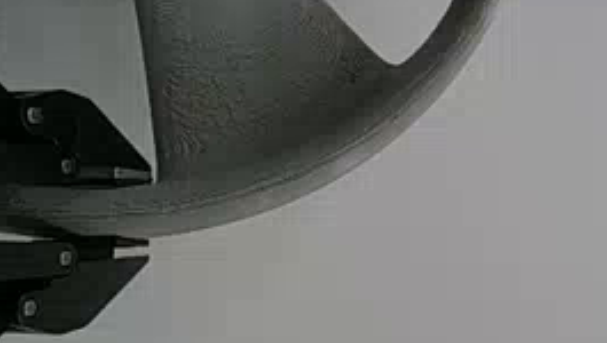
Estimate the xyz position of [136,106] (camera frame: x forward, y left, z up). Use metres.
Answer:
(0.278, 0.089, 0.034)

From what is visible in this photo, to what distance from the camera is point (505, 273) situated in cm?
29.1

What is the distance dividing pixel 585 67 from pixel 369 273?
0.188 meters

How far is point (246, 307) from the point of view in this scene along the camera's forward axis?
277 mm

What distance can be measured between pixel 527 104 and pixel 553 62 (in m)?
0.031

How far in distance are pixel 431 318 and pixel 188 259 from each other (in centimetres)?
14.5

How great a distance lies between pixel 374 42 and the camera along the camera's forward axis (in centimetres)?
29.1

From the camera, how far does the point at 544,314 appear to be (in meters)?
0.291

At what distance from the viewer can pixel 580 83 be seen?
301mm

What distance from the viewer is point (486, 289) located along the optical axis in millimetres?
289

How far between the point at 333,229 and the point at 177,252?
3.43 inches

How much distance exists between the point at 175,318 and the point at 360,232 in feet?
0.374

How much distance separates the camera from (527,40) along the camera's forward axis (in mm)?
299

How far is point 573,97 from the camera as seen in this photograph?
30.0 cm

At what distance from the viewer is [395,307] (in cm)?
28.4

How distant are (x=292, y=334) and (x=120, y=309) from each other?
0.310 feet

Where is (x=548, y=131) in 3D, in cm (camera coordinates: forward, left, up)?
(29.8, -15.2, 2.5)

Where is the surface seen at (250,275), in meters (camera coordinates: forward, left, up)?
(0.278, 0.029, -0.059)
